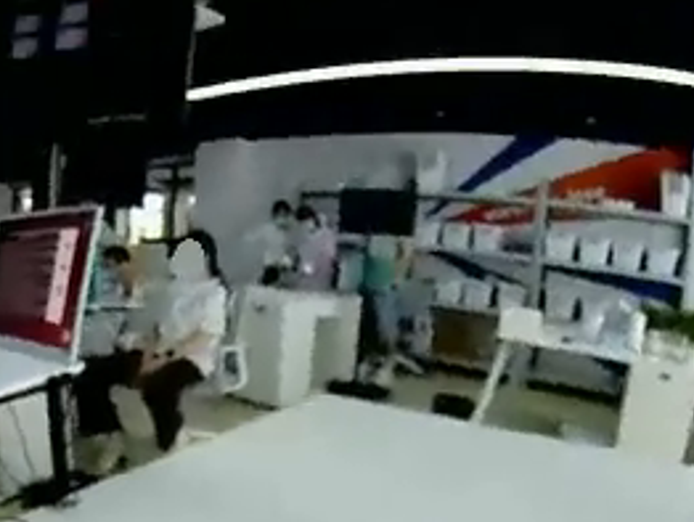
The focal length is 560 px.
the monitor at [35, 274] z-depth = 0.857 metres.
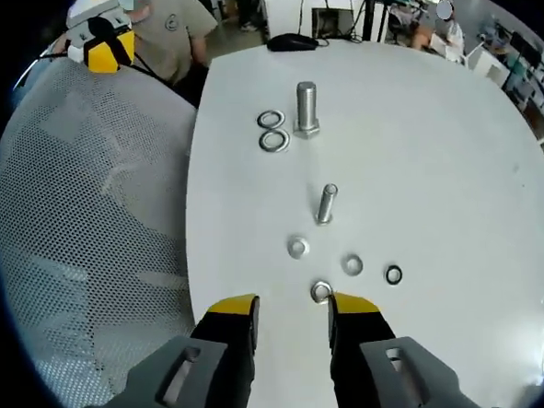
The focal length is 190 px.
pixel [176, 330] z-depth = 0.169 metres.
